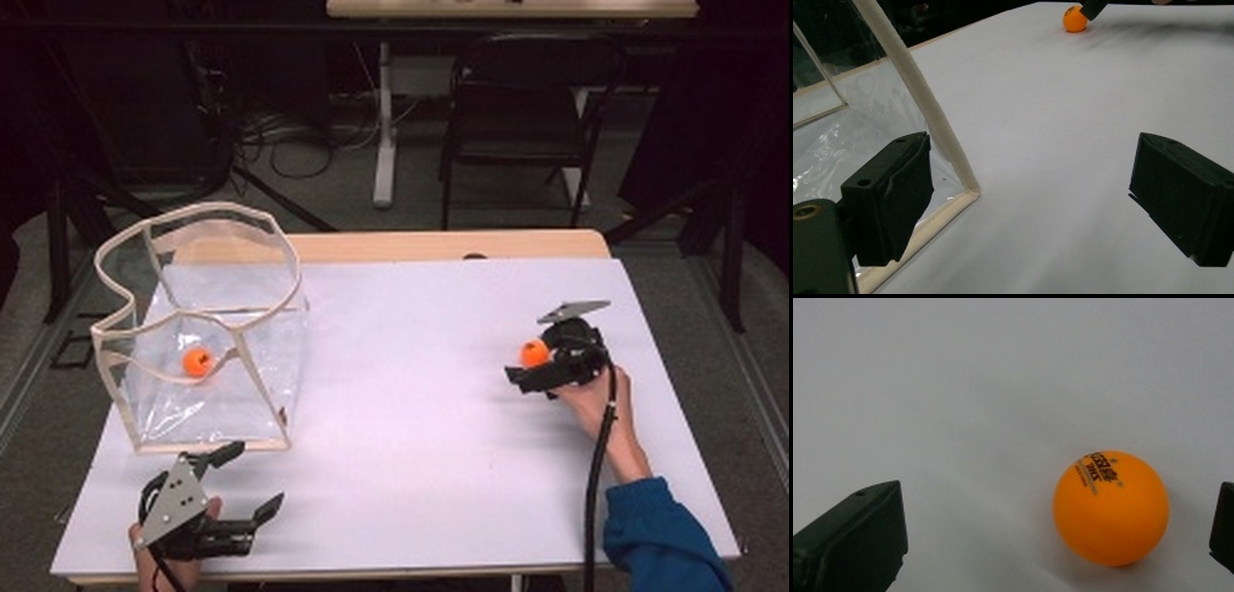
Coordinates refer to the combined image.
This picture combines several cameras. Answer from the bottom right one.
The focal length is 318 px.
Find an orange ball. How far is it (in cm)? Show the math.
Pixel: (1112, 508)
Endpoints: (1058, 482), (1163, 535)
Size in pixels = √((1163 - 1058)² + (535 - 482)²) = 118 px
Physical size ≈ 3.8 cm
Depth = focal length × physical size / size in pixels = 318 × 3.8 / 118 = 10.2 cm
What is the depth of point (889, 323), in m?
0.179
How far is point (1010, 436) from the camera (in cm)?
14.9
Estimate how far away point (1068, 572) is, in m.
0.124
